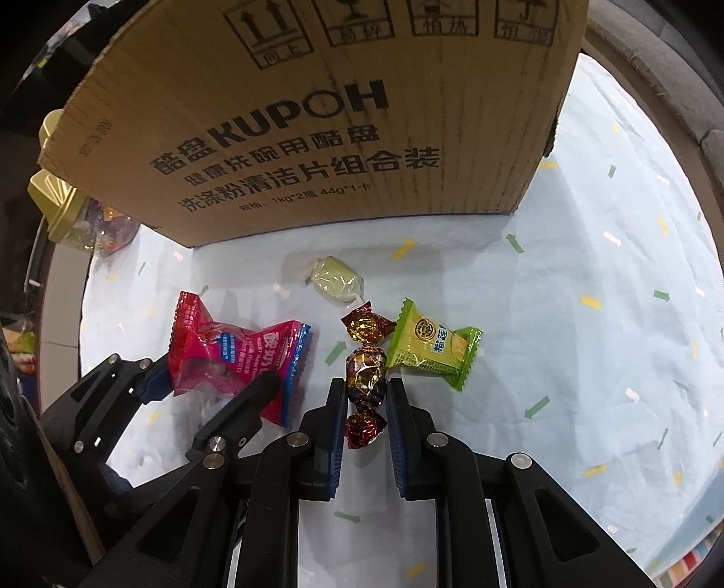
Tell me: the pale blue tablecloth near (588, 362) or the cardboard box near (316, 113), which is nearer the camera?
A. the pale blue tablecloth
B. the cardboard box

B.

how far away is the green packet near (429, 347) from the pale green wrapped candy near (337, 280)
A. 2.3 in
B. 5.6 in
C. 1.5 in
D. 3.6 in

A.

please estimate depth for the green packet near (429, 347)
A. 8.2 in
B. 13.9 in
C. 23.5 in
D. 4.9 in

D.

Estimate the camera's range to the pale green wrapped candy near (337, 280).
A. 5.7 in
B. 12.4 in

A.

